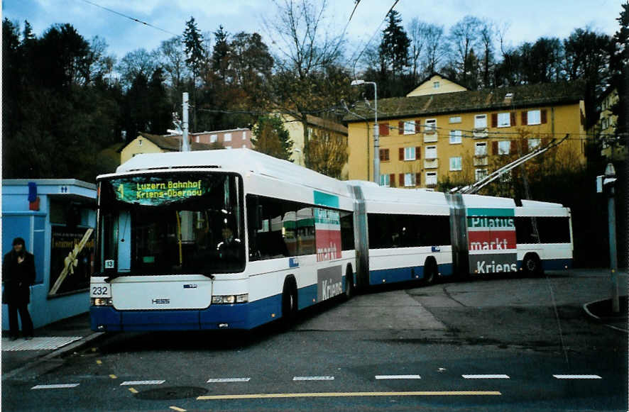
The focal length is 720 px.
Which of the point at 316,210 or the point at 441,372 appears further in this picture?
the point at 316,210

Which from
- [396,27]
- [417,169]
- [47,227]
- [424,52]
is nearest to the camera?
[47,227]

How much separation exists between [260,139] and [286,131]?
3540mm

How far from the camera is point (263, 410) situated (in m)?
6.56

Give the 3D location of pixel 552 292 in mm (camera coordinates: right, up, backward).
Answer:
(6523, -2372, -19719)

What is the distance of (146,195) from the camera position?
1070 centimetres

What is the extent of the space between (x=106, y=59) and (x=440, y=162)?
3626cm

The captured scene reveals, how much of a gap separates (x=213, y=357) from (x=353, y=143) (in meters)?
54.9

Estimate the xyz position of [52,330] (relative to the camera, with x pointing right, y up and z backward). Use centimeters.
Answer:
(-468, -224, -1289)

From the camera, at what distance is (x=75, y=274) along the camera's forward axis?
48.2 ft

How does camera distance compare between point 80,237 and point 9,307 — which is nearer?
point 9,307

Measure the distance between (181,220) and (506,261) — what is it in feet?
58.3

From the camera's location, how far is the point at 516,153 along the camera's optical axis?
145 feet

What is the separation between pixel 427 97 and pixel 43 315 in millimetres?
53085

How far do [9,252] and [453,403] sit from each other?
26.7 feet

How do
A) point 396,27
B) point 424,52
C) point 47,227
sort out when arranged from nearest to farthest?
1. point 47,227
2. point 396,27
3. point 424,52

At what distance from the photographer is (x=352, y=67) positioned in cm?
2805

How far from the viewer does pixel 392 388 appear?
297 inches

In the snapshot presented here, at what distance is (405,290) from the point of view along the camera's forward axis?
21.7 m

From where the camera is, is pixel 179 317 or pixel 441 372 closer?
pixel 441 372

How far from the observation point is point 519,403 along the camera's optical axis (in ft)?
22.2

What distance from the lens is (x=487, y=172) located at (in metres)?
44.6

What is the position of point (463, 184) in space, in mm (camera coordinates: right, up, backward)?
(9522, 1357, -45875)
